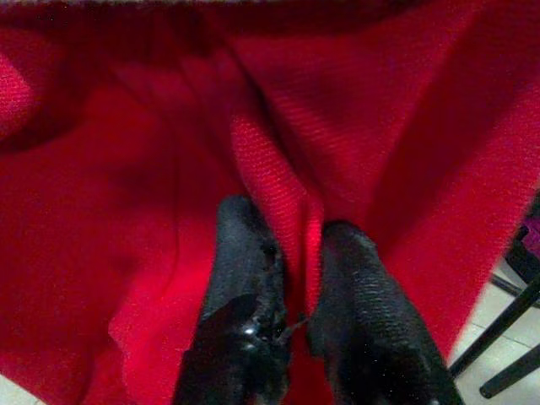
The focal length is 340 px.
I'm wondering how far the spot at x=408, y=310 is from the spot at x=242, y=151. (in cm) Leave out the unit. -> 4.3
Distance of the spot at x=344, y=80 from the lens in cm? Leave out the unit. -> 6.1
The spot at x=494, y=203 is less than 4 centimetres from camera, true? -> No.
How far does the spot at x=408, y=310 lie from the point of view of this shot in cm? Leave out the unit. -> 6.1
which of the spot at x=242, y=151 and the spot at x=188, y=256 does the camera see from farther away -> spot at x=188, y=256
